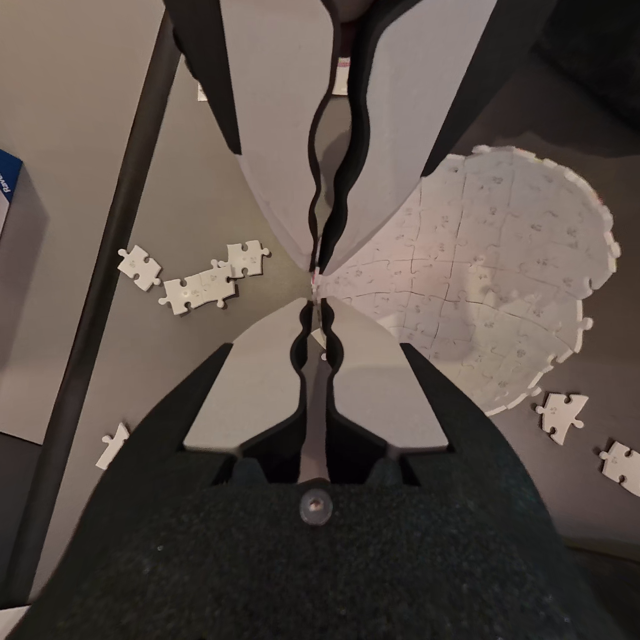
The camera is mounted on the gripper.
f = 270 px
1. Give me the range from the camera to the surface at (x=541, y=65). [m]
0.210 meters
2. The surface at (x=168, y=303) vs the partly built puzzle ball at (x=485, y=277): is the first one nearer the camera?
nope
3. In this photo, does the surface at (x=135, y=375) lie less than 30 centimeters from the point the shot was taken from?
yep
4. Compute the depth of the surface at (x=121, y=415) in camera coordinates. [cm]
22.0 centimeters
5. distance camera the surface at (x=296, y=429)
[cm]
7.0 centimeters
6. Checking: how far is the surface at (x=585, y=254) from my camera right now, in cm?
11.7 centimeters
